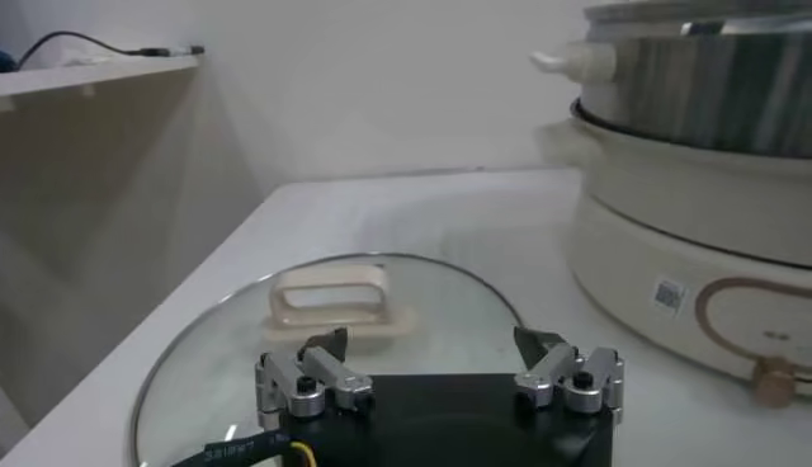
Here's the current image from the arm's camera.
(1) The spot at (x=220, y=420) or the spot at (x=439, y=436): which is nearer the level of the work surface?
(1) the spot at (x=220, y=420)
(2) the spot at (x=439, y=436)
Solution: 1
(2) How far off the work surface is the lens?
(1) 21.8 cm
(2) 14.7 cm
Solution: 1
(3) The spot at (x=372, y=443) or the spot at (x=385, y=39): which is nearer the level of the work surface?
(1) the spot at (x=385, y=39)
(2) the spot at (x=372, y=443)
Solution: 2
